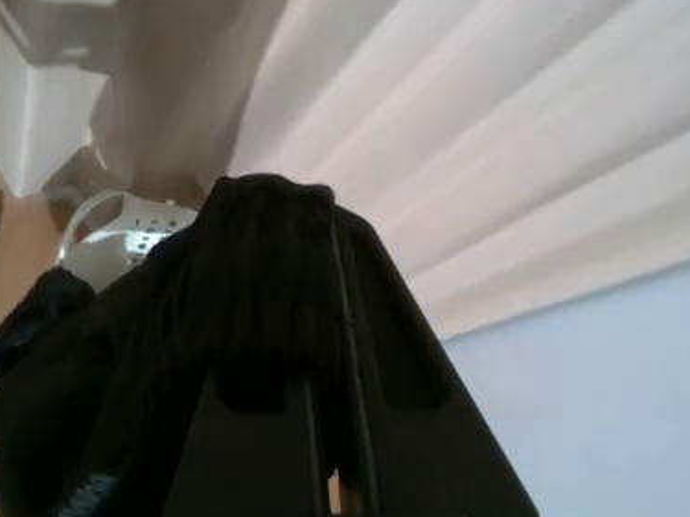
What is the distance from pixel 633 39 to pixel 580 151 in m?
0.179

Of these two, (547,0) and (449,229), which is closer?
(547,0)

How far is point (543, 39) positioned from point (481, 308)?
0.647 m

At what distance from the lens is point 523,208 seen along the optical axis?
93.4 centimetres

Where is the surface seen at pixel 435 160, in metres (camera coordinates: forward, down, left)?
(0.888, -0.142, -0.127)

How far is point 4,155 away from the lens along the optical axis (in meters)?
1.104

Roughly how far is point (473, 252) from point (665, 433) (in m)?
0.378

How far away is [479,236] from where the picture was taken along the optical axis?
1.020 m

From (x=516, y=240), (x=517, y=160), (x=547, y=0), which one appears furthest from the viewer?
(x=516, y=240)

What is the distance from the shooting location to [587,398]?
981mm

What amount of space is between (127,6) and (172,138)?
0.215m

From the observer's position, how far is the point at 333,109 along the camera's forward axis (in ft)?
2.683

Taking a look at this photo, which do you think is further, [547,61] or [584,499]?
[584,499]

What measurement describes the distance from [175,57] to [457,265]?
0.609 metres

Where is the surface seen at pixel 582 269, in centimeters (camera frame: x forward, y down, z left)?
(102.8, 1.7, -38.0)

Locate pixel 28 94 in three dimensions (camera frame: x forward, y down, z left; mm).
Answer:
(885, -260, 500)

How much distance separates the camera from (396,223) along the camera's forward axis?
1056 millimetres

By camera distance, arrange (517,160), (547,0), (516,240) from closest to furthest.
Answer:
1. (547,0)
2. (517,160)
3. (516,240)

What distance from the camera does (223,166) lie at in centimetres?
100.9

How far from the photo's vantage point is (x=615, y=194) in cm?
86.7

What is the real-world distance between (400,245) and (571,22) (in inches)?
20.68

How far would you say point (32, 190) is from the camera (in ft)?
3.858

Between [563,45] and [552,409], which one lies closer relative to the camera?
[563,45]
